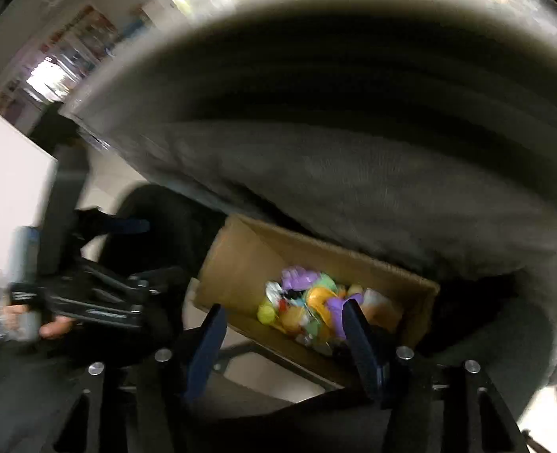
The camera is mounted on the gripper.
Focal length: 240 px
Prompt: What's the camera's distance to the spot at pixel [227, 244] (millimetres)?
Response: Around 466 mm.

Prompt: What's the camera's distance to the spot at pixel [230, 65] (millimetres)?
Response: Around 86 mm.

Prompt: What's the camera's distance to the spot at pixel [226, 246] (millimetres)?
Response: Around 466 mm.

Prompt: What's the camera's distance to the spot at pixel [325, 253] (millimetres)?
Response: Around 372 mm.

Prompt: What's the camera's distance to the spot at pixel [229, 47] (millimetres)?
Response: Around 74 mm.

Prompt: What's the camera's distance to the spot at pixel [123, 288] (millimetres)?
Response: Around 142 mm.

